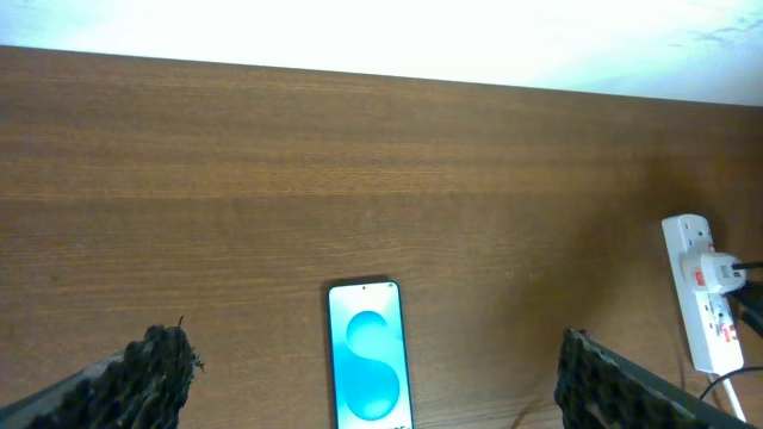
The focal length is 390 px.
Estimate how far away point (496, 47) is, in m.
0.439
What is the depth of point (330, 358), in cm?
38.0
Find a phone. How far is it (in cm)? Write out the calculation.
Position in the image: (370, 362)
Edge pixels: (332, 360), (406, 354)
Span in the image = sqrt((406 - 332)^2 + (360 - 354)^2) = 74 px
True span: about 7.4 cm
Distance = focal length * true span / span in the image = 390 * 7.4 / 74 = 39.0 cm
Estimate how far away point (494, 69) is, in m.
0.483
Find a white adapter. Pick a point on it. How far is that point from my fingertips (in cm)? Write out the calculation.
Where the fingertips would meet: at (378, 352), depth: about 9.5 cm
White adapter: at (708, 322), depth: about 49.8 cm
Forward = object depth - fingertip depth = 49.8 - 9.5 = 40.3 cm
Right of the fingertips: about 42.6 cm
Down from the fingertips: about 10.6 cm
Total distance = sqrt(forward^2 + right^2 + down^2) = sqrt(40.3^2 + 42.6^2 + 10.6^2) = 59.6 cm
